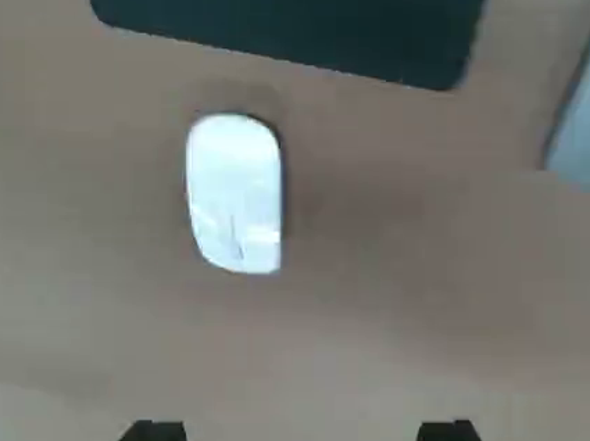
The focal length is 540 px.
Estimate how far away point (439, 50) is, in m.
0.278
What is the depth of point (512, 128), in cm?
29.5
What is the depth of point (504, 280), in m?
0.353
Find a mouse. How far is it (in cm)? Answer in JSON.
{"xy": [232, 151], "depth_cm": 31.1}
